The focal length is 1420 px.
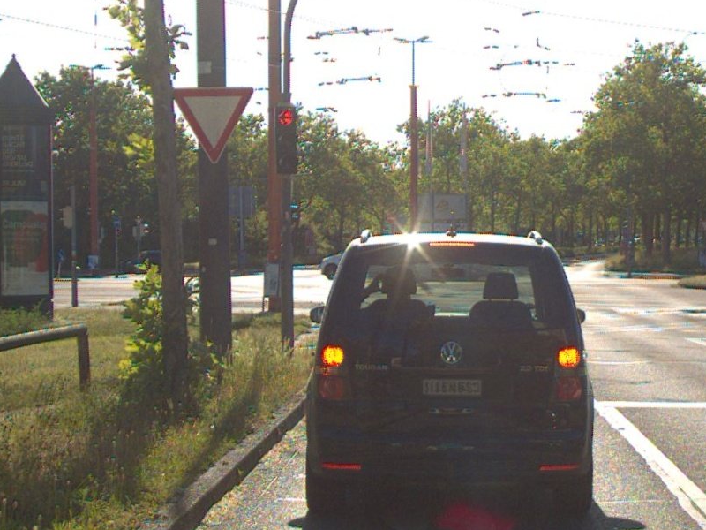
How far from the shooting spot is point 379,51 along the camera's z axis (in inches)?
1283

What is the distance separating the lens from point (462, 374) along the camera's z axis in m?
8.00

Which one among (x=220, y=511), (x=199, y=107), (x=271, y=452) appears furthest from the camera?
(x=199, y=107)

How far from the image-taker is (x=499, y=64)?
3037 cm

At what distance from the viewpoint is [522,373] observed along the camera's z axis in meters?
7.91

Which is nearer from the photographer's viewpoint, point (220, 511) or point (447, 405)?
point (447, 405)

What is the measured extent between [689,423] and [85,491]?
661 cm

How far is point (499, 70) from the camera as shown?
3041 centimetres

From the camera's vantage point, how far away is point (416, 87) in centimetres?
7945

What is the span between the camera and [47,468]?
8.64 metres

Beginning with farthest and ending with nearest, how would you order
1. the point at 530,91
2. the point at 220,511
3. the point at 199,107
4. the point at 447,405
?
the point at 530,91, the point at 199,107, the point at 220,511, the point at 447,405

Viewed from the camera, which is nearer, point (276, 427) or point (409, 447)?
point (409, 447)

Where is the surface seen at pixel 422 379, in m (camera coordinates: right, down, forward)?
(0.39, 0.61, 8.00)

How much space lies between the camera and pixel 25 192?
1201 inches

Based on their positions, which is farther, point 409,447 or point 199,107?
point 199,107

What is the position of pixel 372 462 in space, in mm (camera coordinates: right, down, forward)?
(111, 1050, 7988)

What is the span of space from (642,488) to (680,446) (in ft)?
7.32

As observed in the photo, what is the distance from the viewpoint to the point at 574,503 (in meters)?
8.39

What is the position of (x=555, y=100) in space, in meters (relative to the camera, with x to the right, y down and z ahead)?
(5.52, -4.26, 38.48)

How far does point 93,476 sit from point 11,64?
79.4 feet

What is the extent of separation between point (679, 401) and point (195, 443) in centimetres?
642

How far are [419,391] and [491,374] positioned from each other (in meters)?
0.42

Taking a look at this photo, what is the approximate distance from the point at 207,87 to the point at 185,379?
11.5 ft
